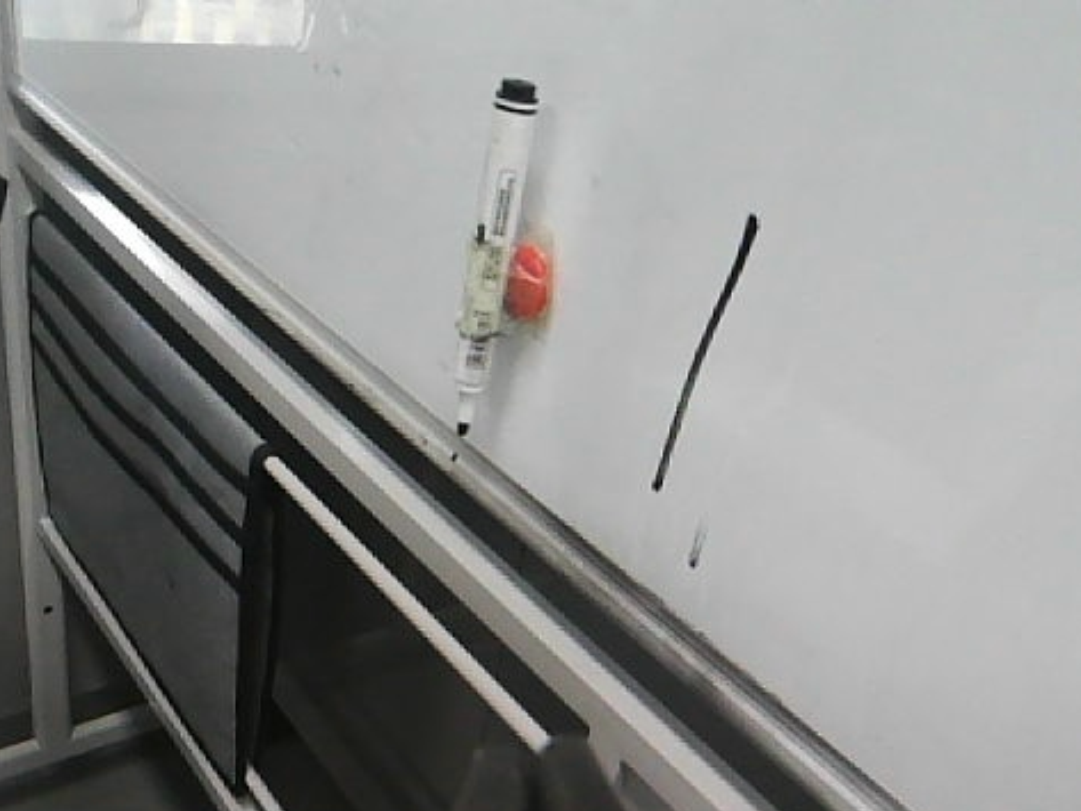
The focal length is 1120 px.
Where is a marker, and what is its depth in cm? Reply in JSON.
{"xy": [515, 108], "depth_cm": 37.8}
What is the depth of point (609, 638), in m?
0.44
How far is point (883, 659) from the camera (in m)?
0.33
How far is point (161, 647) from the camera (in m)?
0.87
